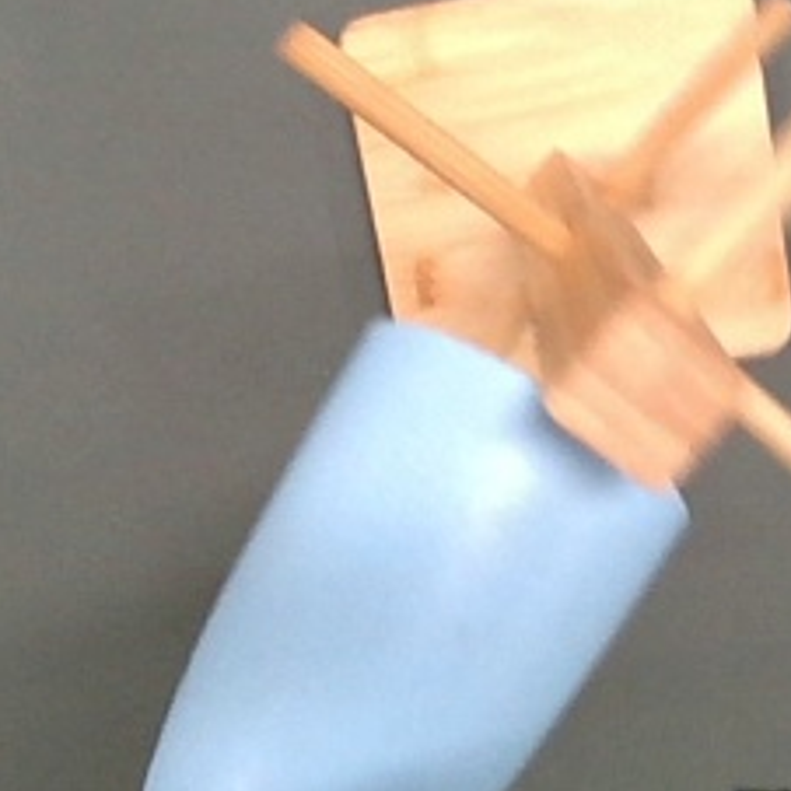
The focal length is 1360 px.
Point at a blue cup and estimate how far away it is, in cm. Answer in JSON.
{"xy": [442, 565], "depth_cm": 23.9}
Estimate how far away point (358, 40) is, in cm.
53.2
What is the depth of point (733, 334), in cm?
54.9
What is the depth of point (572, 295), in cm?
26.5
